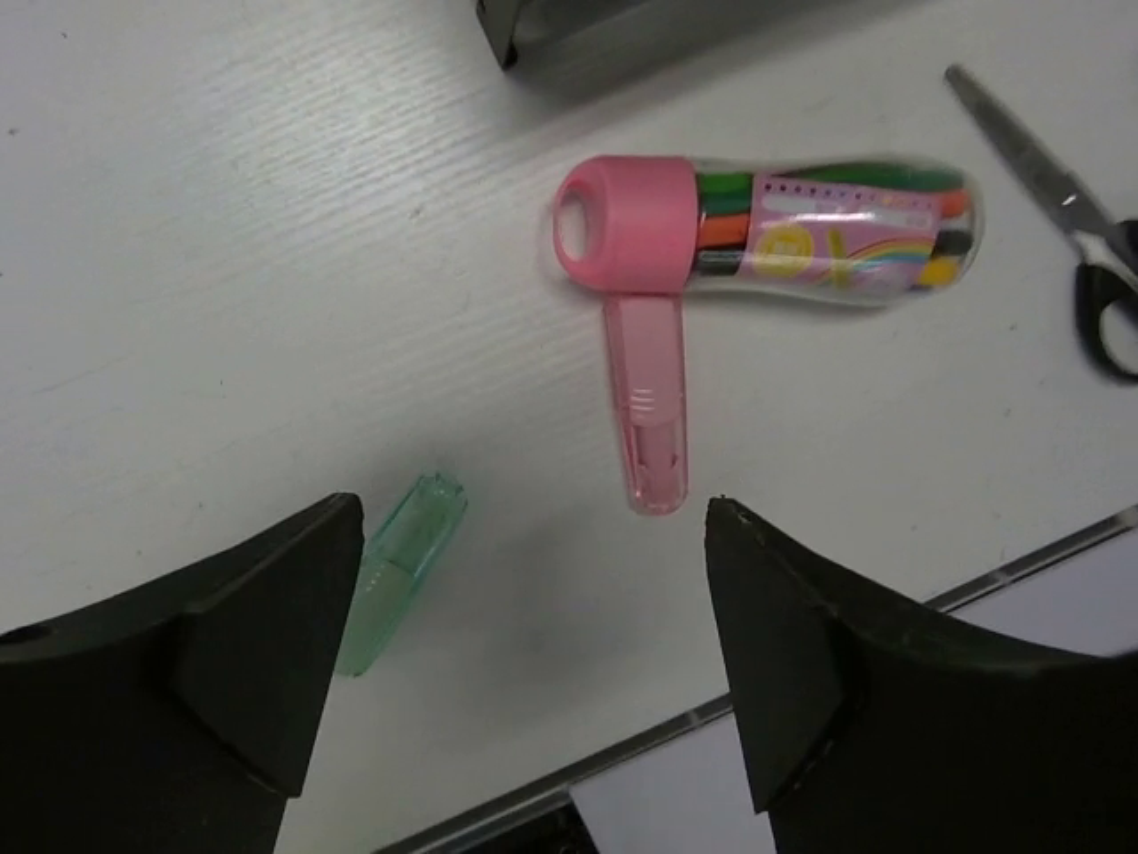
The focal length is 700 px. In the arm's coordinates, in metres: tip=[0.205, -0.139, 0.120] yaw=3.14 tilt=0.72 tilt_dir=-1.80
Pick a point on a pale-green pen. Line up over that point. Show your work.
Pale-green pen: at (400, 573)
Where the gripper would land: (486, 425)
Error right in the picture: about -0.033 m
Error up in the picture: about -0.052 m
Picture right, in the arm's axes = (cos(yaw), sin(yaw)) = (cos(3.14), sin(3.14)) = (-1.000, 0.002)
Picture up, in the arm's axes = (-sin(yaw), cos(yaw)) = (-0.002, -1.000)
Move = error right * picture right + error up * picture up = -0.033 * (-1.000, 0.002) + (-0.052) * (-0.002, -1.000) = (0.033, 0.052) m
New position = tip + move = (0.205, -0.139) + (0.033, 0.052) = (0.238, -0.087) m
Distance to move = sqrt(0.033^2 + 0.052^2) = 0.062 m
Lined up already (within 0.02 m)? 0.062 >= 0.02, so no
